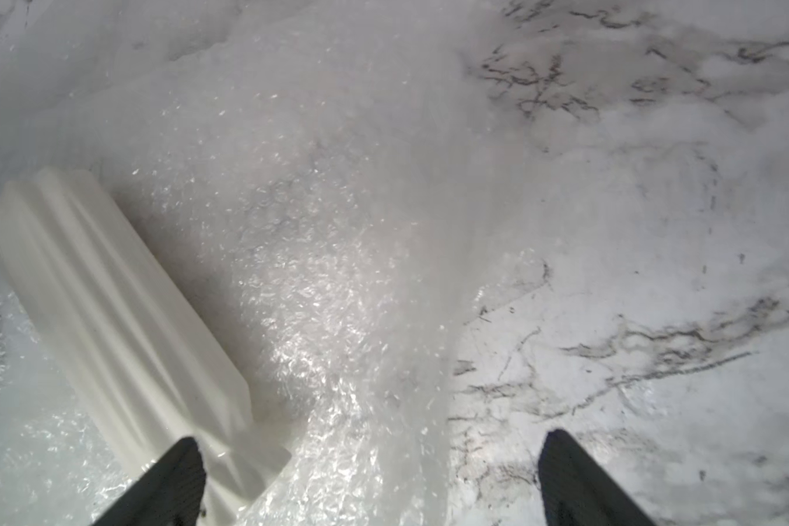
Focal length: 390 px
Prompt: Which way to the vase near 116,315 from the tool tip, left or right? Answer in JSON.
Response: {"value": "left"}

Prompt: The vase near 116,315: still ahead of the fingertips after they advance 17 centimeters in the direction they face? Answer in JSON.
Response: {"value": false}

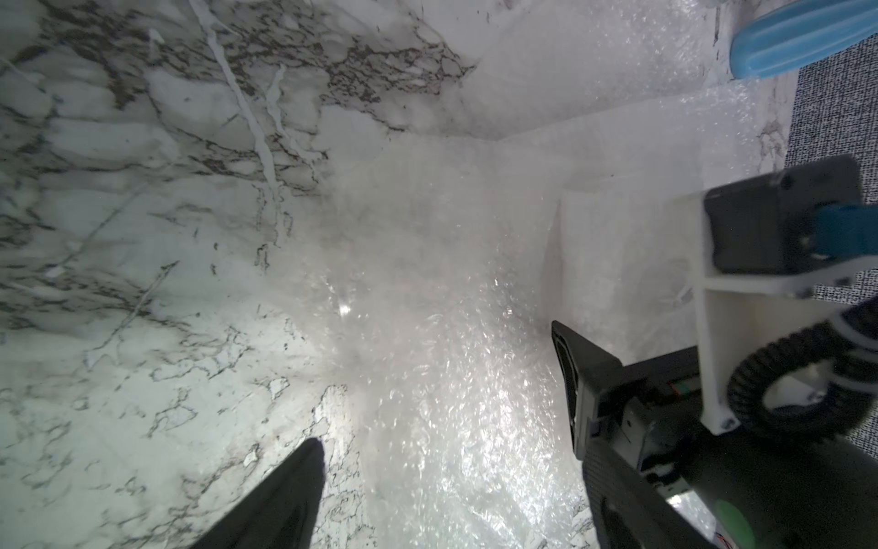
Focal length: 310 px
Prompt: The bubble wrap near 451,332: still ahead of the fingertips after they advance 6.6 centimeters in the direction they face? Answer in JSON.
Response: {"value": true}

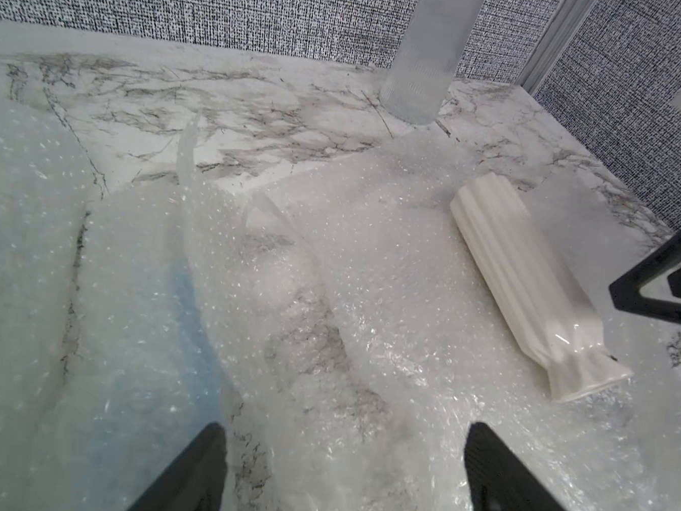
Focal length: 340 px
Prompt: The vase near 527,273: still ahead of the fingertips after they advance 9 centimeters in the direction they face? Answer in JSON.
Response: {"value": true}

